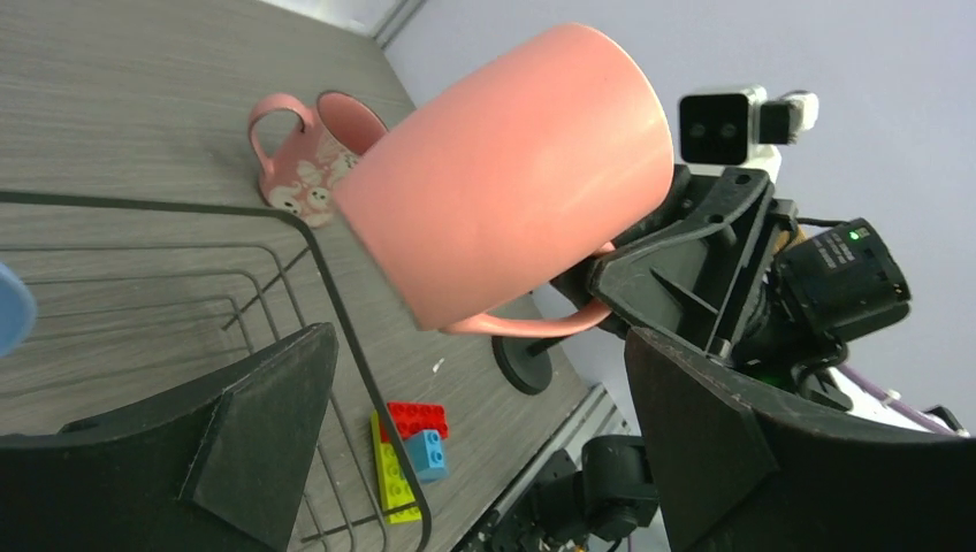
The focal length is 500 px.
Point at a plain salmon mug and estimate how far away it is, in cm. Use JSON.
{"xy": [496, 190], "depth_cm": 14.4}
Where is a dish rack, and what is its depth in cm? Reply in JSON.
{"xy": [174, 284], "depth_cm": 38.7}
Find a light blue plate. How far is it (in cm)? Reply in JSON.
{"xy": [18, 305], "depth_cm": 19.9}
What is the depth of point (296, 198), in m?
0.481
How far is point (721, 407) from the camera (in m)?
0.088
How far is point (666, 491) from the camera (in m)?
0.115
